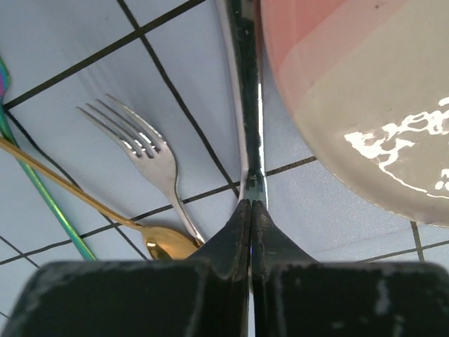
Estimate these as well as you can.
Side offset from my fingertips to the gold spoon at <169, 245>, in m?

0.048 m to the left, approximately.

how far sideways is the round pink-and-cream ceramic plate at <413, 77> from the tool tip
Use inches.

Maybe 2.5 in to the right.

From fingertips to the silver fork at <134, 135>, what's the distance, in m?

Distance is 0.066 m.

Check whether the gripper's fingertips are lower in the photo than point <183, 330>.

No.

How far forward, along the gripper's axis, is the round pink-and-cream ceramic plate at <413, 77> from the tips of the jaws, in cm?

Something like 1.9 cm.

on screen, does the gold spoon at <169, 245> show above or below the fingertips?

In the shot, the gold spoon at <169, 245> is below the fingertips.

